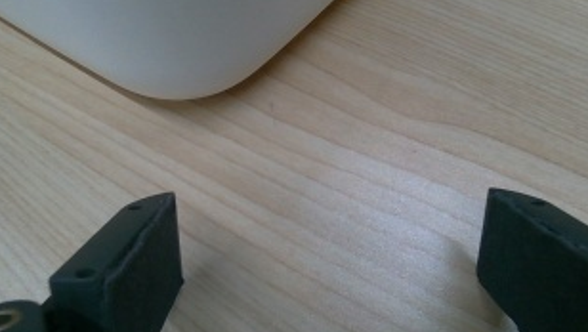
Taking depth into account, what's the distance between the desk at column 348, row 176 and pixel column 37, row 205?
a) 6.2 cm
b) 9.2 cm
b

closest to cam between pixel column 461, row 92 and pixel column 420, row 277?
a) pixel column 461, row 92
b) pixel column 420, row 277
b

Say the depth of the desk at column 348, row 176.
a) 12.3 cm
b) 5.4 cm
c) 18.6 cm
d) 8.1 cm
a

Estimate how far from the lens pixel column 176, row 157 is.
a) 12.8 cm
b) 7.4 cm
a

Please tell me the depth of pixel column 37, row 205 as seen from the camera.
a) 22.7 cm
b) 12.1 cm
b

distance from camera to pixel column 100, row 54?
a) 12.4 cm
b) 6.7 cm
a

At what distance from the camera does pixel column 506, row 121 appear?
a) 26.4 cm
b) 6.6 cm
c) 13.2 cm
c

